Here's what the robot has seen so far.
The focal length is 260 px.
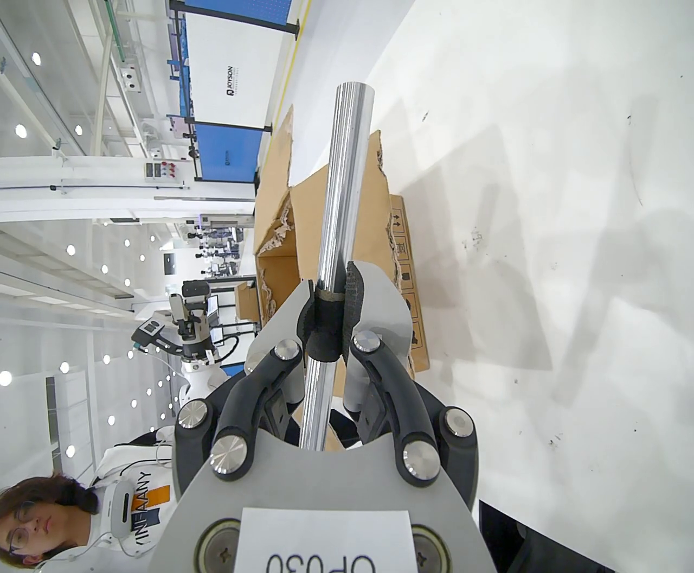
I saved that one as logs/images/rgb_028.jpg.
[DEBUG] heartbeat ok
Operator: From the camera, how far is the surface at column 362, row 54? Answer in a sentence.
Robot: It's roughly 4.8 ft from the lens.
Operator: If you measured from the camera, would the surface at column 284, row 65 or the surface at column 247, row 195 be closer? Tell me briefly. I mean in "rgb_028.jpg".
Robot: Should be the surface at column 284, row 65.
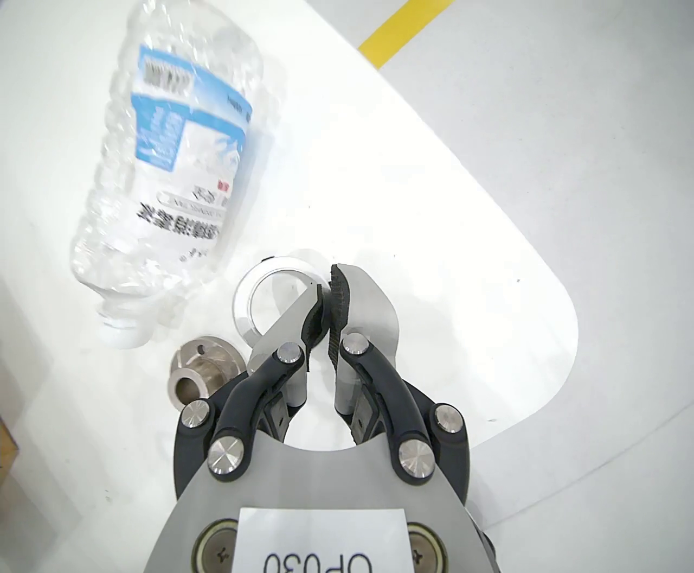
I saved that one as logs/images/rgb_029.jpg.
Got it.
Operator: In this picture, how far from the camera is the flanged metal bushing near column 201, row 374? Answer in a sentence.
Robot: I'd estimate 0.5 ft.
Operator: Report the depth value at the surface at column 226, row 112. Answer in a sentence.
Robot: It's about 0.4 ft away.
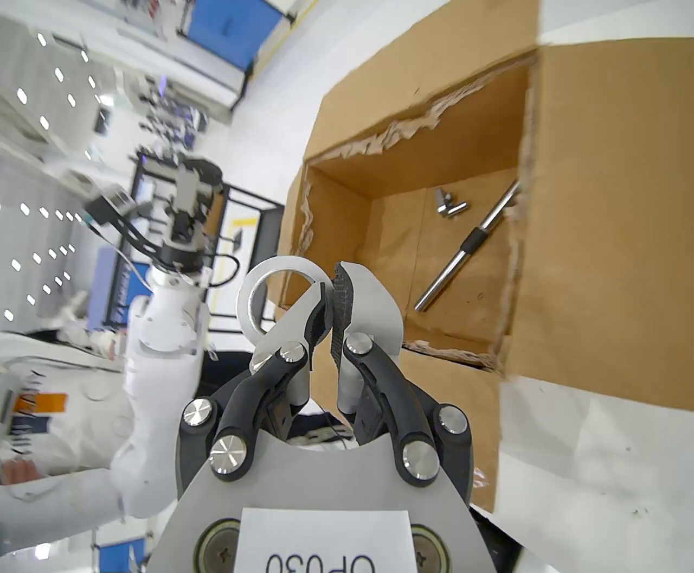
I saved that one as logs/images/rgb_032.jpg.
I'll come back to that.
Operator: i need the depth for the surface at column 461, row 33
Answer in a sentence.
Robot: I'd estimate 0.7 ft.
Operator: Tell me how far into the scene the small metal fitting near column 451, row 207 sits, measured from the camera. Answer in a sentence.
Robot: Its depth is about 1.2 ft.
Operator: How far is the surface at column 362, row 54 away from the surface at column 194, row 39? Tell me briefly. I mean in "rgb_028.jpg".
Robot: 6.6 ft or so.
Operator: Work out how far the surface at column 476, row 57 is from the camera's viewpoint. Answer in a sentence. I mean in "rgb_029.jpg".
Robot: Its depth is about 2.1 ft.
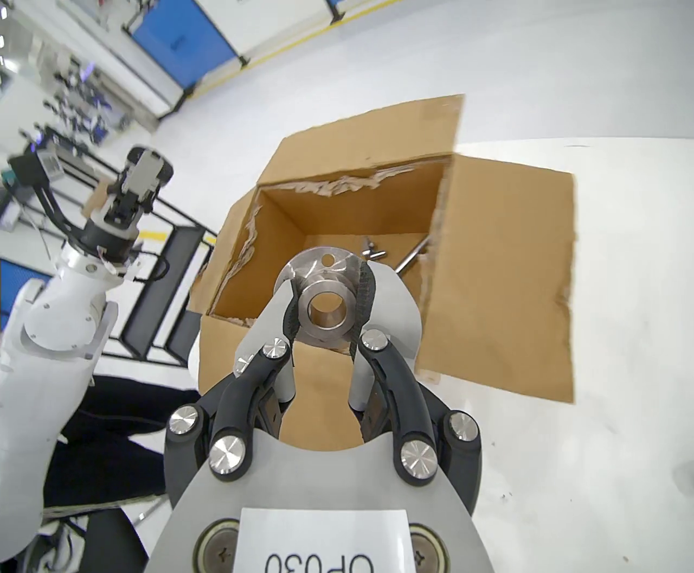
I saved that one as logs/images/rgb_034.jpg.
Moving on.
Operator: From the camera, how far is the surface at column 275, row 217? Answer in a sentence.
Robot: The surface at column 275, row 217 sits about 1.5 ft away.
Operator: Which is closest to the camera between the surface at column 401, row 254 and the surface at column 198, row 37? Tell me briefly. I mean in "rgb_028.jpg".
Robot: Looks like the surface at column 401, row 254.
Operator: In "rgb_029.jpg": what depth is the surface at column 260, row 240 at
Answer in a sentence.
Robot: The depth is 0.5 ft.
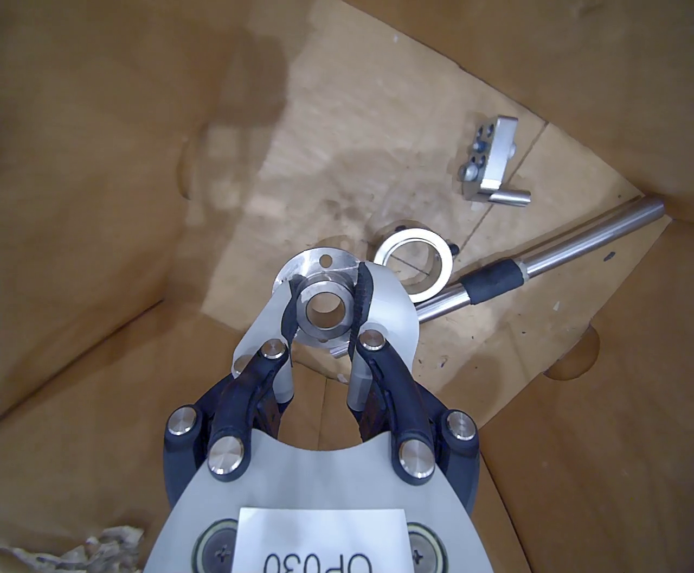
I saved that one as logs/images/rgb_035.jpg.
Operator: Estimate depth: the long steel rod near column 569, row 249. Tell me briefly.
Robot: Close to 0.5 ft.
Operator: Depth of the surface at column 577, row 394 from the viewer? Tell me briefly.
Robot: Roughly 0.5 ft from the viewpoint.
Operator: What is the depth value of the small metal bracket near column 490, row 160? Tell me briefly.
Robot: 0.4 ft from the camera.
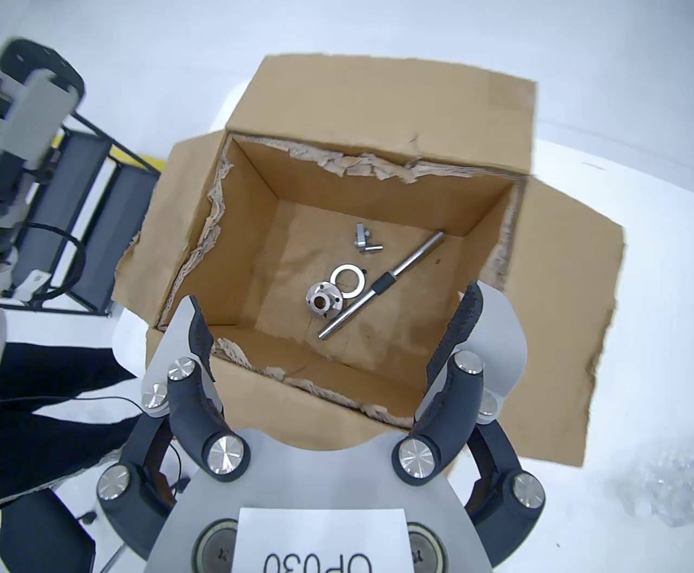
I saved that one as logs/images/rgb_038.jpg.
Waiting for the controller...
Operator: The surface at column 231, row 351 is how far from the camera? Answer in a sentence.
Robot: The surface at column 231, row 351 sits about 0.9 ft away.
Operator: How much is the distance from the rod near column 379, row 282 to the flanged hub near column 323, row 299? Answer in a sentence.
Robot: It comes to 0.3 ft.
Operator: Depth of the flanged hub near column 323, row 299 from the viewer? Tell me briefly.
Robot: About 1.2 ft.
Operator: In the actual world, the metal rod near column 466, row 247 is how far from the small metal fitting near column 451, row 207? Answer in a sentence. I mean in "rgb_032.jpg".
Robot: I'd say 0.2 ft.
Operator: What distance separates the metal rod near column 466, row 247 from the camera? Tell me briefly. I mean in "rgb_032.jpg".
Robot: Estimated at 1.1 ft.
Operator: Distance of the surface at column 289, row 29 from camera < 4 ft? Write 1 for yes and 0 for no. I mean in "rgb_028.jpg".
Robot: 0
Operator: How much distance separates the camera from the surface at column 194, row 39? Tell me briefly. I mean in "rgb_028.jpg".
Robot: Depth: 7.8 ft.
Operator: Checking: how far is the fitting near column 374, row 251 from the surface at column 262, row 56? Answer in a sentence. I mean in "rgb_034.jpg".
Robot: They're about 11.8 ft apart.
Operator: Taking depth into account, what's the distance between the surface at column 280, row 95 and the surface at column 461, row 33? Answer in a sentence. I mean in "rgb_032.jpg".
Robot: It's about 10.1 ft.
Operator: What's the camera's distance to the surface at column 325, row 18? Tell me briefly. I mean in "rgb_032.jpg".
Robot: 7.3 ft.
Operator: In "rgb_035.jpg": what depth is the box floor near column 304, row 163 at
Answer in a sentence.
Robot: That's 0.5 ft.
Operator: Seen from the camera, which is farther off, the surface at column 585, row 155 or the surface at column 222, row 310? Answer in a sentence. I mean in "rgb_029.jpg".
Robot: That's the surface at column 585, row 155.
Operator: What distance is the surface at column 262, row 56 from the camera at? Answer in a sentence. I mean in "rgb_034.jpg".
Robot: The camera is 9.4 ft from the surface at column 262, row 56.
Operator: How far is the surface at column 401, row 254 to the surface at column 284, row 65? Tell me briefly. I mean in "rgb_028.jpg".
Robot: About 11.2 ft apart.
